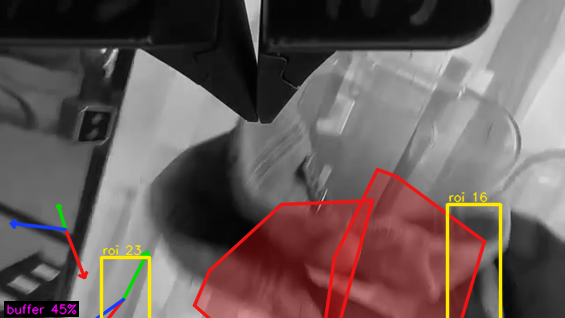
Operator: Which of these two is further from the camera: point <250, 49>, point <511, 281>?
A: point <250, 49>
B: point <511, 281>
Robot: B: point <511, 281>
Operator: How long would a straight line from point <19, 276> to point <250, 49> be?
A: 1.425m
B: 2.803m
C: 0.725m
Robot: C: 0.725m
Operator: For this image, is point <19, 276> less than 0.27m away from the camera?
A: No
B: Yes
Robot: A: No
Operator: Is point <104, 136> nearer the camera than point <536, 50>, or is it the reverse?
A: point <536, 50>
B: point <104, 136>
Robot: A: point <536, 50>
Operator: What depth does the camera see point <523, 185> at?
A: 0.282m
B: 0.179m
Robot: A: 0.282m
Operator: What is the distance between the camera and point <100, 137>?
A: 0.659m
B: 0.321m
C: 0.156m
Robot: B: 0.321m
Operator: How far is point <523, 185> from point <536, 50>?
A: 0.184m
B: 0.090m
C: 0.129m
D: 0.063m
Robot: C: 0.129m
